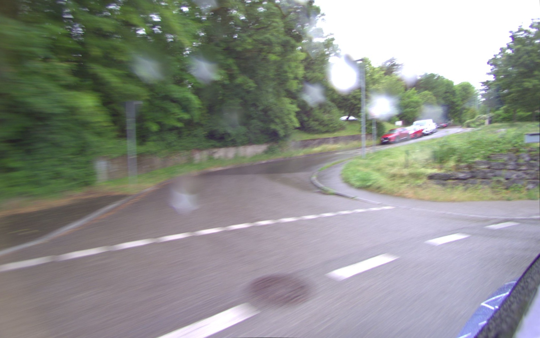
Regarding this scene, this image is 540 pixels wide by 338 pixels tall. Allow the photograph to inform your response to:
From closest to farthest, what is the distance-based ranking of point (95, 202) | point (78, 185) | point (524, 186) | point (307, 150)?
point (95, 202) < point (78, 185) < point (524, 186) < point (307, 150)

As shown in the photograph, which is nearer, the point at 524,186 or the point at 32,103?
the point at 32,103

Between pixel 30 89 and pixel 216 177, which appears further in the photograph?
pixel 216 177

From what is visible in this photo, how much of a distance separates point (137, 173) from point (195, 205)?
6.48 metres

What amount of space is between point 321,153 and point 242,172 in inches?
488

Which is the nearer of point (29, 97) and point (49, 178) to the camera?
point (29, 97)

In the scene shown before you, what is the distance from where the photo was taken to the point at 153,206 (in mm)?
7399

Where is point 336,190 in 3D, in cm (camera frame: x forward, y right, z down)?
(1141, 288, 98)

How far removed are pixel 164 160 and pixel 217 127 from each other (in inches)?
192

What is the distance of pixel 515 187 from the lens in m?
12.4

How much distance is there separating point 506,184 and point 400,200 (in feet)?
19.8

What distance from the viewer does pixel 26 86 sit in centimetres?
621

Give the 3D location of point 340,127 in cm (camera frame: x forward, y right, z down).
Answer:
(3304, 880, -434)

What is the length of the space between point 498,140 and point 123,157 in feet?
58.1

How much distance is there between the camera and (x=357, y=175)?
13.0m

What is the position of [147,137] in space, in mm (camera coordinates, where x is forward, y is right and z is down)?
(14481, -6185, -1439)

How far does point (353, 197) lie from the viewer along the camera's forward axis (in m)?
10.5

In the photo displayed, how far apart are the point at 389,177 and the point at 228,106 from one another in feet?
42.9

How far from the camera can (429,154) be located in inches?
526

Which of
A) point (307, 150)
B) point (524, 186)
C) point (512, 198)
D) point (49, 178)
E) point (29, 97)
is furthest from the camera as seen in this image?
point (307, 150)

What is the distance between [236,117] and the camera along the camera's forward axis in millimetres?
23048

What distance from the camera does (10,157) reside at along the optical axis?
684 cm

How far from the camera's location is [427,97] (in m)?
61.1
